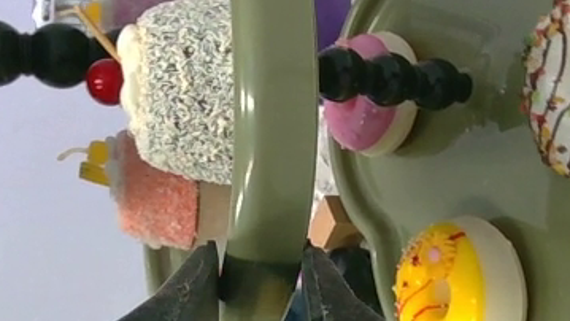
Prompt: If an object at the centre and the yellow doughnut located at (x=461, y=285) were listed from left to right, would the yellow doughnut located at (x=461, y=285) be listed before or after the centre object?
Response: after

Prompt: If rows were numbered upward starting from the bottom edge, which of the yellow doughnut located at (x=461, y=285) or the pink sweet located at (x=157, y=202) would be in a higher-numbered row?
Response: the pink sweet

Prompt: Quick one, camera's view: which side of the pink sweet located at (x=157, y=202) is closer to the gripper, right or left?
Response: right

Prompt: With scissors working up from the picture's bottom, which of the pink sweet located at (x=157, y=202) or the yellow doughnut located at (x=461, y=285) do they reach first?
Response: the yellow doughnut

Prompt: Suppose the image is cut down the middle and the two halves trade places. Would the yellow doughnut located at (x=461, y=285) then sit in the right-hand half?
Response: no

